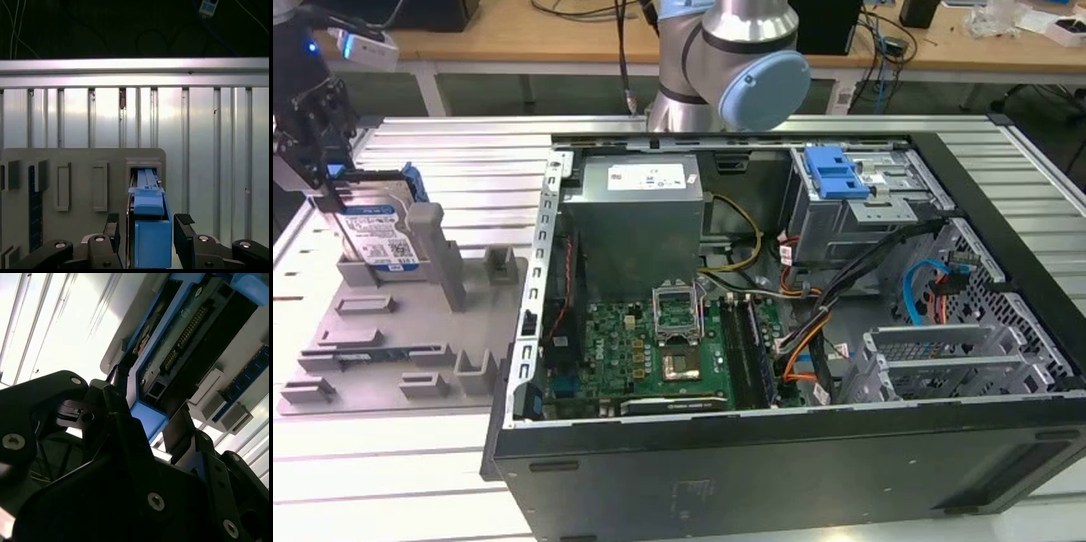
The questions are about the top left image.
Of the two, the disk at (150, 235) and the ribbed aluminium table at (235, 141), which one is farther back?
The ribbed aluminium table
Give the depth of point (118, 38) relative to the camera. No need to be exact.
Roughly 113 cm
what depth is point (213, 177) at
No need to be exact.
Roughly 28 cm
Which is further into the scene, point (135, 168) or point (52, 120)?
Point (52, 120)
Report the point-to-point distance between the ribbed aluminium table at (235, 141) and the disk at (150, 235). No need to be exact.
Roughly 20 cm
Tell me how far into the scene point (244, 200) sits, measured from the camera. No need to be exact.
Roughly 28 cm
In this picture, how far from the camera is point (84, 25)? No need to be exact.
Roughly 113 cm
